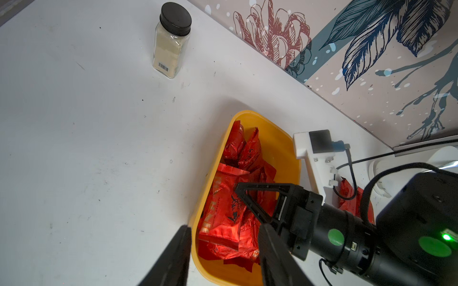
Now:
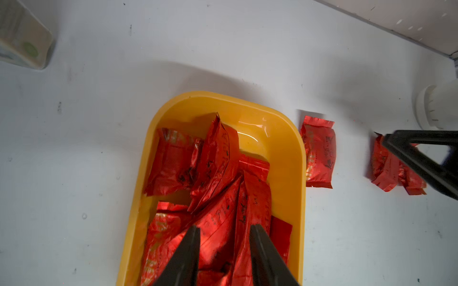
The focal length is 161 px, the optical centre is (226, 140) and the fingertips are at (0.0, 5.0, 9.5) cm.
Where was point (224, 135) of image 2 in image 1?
[259, 140]
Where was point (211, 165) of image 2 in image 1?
[252, 151]
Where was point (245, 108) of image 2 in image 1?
[273, 127]
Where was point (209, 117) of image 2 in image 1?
[252, 128]
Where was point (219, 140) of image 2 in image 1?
[257, 140]
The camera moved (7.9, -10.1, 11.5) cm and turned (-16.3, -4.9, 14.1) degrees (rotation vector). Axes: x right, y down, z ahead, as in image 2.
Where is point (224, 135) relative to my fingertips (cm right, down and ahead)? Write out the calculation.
Same point in image 1: (259, 140)
Lens distortion: small
Without the rotation = (259, 140) rotated by (16.3, 4.9, -14.1) degrees = (269, 82)
Parallax in y = 82 - 135 = -53 px
Pixels from centre = 82 - 140 = -58 px
Depth = (focal length * move down - pixels from centre * move ahead) / parallax = (161 * (-10.1) - (-58) * 11.5) / (-53) = (-1626.1 - (-667)) / (-53) = -959.1 / (-53) = 18.1 cm
Right of the camera = (x - centre x) * depth / focal length = (224 - 226) * 18.1 / 161 = -0.2 cm
Down from the camera = (y - centre y) * depth / focal length = (135 - 140) * 18.1 / 161 = -0.6 cm
From the fingertips = (right, down, depth) - fingertips = (-0.2, -0.6, 18.1) - (0.0, 5.0, 9.5) = (-0.2, -5.6, 8.6) cm
Between the fingers? no
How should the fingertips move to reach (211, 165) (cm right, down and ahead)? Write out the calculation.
Same point in image 1: (252, 151)
Lens distortion: small
Without the rotation = (252, 151) rotated by (16.3, 4.9, -14.1) degrees = (263, 96)
Parallax in y = 96 - 165 = -69 px
Pixels from centre = 96 - 140 = -44 px
Depth = (focal length * move down - pixels from centre * move ahead) / parallax = (161 * (-10.1) - (-44) * 11.5) / (-69) = (-1626.1 - (-506)) / (-69) = -1120.1 / (-69) = 16.2 cm
Right of the camera = (x - centre x) * depth / focal length = (211 - 226) * 16.2 / 161 = -1.5 cm
Down from the camera = (y - centre y) * depth / focal length = (165 - 140) * 16.2 / 161 = 2.5 cm
From the fingertips = (right, down, depth) - fingertips = (-1.5, 2.5, 16.2) - (0.0, 5.0, 9.5) = (-1.5, -2.5, 6.7) cm
Between the fingers? no
